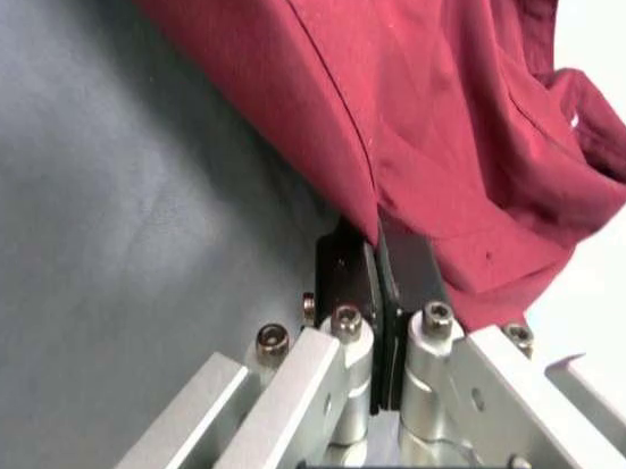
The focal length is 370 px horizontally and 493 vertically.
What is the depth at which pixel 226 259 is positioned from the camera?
144 mm

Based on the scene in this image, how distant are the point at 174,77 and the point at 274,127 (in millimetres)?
41

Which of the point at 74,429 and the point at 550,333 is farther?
the point at 550,333

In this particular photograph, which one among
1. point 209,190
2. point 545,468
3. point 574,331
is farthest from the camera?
point 574,331

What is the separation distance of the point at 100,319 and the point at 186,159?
0.157 feet

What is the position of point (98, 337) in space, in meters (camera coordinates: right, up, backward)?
(-0.065, -0.024, -0.114)

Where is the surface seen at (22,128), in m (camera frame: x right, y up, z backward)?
(-0.078, 0.021, -0.101)

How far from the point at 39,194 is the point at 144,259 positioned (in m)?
0.031

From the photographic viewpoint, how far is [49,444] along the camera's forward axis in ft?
0.349

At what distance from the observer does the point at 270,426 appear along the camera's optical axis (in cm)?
6.6

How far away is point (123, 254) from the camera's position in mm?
119

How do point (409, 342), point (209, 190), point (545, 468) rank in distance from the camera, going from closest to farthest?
point (545, 468) < point (409, 342) < point (209, 190)

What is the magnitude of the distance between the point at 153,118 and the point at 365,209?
0.074 metres

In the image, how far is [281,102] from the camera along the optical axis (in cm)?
11.0

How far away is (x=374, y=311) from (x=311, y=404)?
3.6cm

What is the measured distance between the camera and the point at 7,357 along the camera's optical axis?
0.329 ft

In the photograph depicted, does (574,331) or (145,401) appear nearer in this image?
(145,401)

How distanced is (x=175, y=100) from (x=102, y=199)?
0.035 metres

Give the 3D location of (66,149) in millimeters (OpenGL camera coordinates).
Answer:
(-71, 19, -109)

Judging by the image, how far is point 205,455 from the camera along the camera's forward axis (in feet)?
0.224

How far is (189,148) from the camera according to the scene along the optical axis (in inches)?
5.22

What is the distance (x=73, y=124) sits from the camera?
11.0 centimetres
